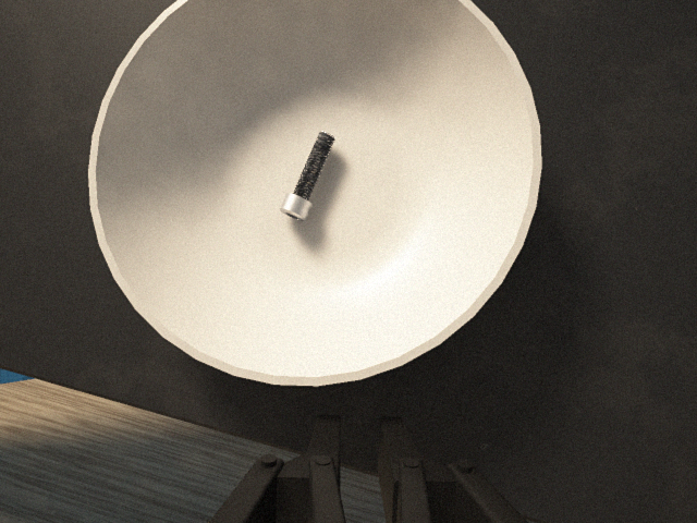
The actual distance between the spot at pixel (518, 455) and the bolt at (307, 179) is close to 14.3 centimetres.
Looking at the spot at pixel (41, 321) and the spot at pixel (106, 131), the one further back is the spot at pixel (41, 321).
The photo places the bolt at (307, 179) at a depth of 18.0 centimetres.
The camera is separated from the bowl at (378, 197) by 18.6 centimetres.
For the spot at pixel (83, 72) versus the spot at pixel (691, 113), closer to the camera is the spot at pixel (691, 113).
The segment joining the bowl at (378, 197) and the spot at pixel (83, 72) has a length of 16.4 centimetres.
